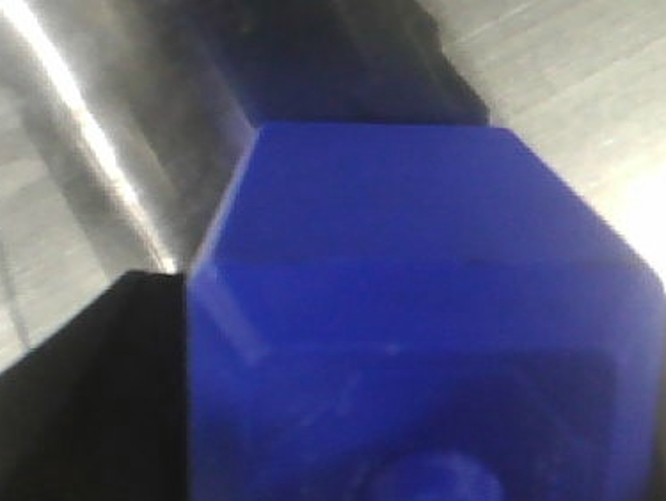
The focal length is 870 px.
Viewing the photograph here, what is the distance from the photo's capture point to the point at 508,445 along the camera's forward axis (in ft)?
0.261

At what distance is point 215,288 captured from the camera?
80mm

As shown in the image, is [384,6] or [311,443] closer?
[311,443]

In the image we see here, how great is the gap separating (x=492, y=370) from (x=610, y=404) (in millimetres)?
11

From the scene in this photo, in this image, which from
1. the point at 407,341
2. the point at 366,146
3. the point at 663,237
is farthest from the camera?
the point at 663,237

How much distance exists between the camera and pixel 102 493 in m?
0.085

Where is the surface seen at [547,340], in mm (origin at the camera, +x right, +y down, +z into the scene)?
(19, 8, 77)

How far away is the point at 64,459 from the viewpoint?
83mm

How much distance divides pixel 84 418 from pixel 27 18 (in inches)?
2.57

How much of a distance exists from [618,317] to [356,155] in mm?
49

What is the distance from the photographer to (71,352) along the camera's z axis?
0.311 feet

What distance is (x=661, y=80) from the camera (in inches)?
5.29

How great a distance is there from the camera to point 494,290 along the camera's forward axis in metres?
0.079

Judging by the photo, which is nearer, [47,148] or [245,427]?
[245,427]

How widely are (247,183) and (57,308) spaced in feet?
0.184

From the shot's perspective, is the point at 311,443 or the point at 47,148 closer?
the point at 311,443

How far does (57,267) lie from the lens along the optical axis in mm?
146

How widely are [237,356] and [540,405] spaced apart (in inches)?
1.07

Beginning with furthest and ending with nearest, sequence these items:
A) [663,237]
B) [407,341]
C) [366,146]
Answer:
[663,237], [366,146], [407,341]

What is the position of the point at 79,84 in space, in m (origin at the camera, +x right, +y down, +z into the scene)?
(-0.038, -0.025, 0.131)

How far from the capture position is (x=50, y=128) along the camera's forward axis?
0.133 m

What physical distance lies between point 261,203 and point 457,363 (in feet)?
0.102

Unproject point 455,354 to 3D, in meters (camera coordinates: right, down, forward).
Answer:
(0.011, 0.009, 0.077)
